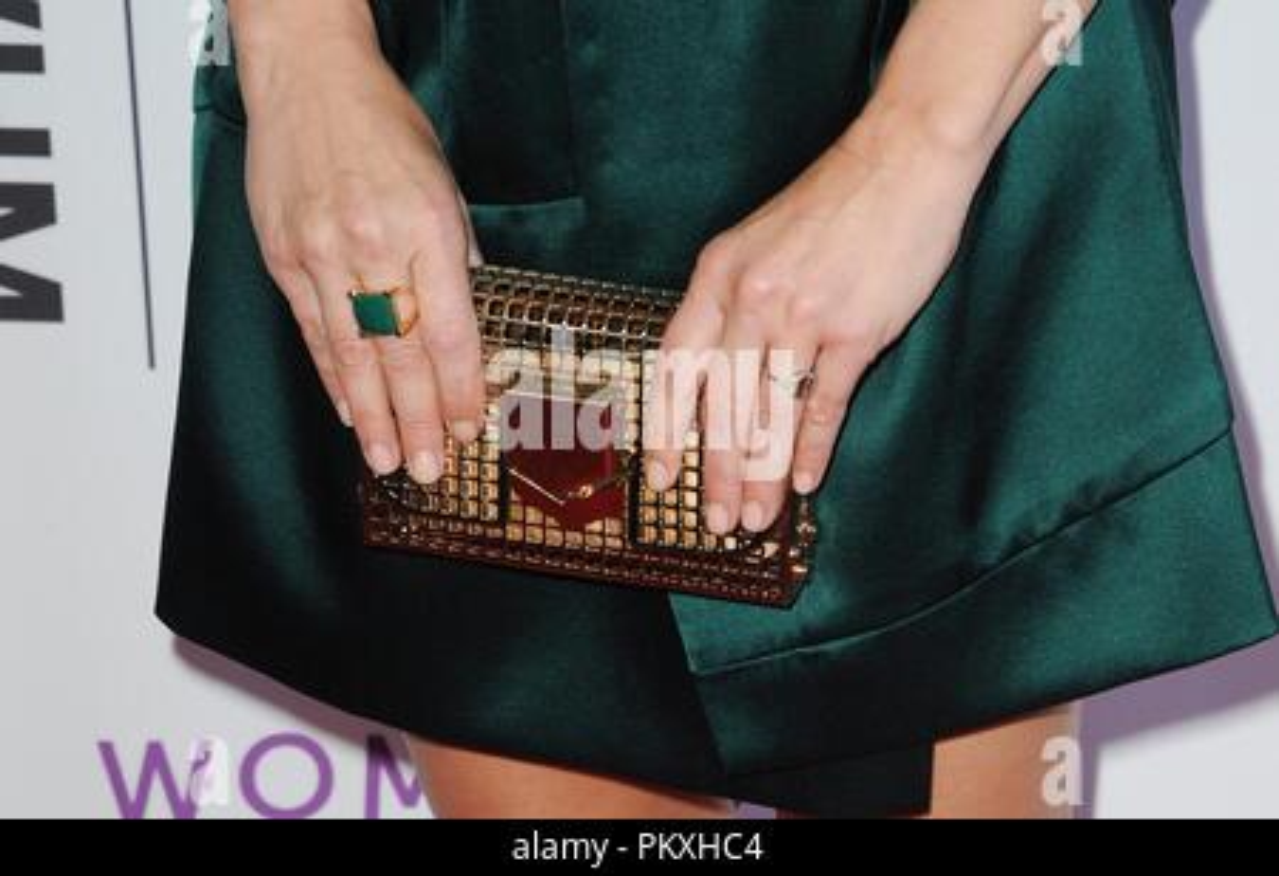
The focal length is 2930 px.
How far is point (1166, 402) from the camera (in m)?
1.157
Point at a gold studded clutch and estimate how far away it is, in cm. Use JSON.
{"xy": [581, 456], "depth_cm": 117.3}
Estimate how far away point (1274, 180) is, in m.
1.538
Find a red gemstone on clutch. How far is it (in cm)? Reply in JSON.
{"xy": [564, 459], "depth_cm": 117.5}
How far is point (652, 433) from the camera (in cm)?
115.4
